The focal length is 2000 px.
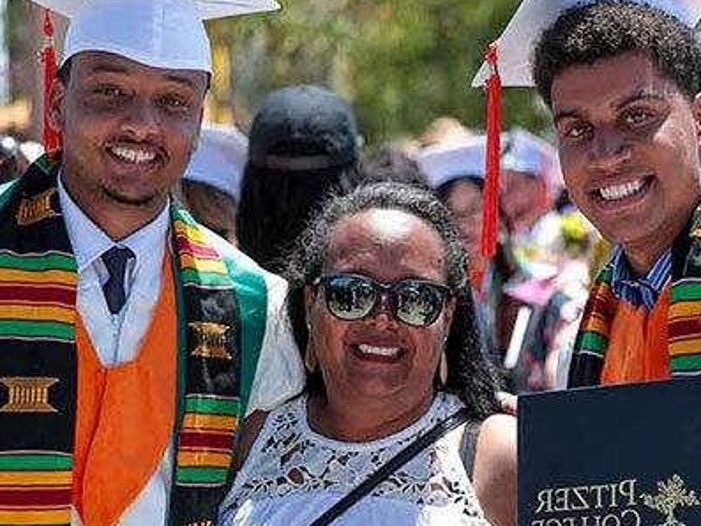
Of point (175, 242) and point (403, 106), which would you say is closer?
point (175, 242)

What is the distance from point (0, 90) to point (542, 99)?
114 ft

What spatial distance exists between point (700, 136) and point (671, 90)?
14 cm

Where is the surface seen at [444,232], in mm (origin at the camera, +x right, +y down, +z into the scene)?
(176, -58, 3766)

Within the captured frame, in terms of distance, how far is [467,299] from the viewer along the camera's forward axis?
12.7ft

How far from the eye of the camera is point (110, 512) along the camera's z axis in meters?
3.51

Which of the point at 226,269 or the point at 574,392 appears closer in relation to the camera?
the point at 574,392

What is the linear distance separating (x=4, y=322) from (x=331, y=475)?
2.11 ft

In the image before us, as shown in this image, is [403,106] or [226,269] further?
[403,106]

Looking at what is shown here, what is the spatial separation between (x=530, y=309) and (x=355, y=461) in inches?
111

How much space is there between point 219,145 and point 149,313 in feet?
7.71

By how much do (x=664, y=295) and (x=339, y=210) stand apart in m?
0.67

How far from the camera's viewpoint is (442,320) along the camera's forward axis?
3631 mm

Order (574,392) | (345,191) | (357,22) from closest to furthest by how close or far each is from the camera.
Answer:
(574,392)
(345,191)
(357,22)

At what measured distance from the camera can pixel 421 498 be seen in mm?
3514

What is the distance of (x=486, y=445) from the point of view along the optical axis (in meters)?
3.61

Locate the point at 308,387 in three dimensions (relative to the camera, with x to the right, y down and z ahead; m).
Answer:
(-0.08, 0.24, 3.79)

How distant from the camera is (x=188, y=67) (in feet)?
12.3

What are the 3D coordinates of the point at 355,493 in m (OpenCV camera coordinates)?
(0.01, 0.41, 3.52)

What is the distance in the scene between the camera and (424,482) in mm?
3536

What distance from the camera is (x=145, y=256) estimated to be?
372 cm

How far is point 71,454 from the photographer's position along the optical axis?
3.56 m

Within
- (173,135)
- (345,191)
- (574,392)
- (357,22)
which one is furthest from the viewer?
(357,22)
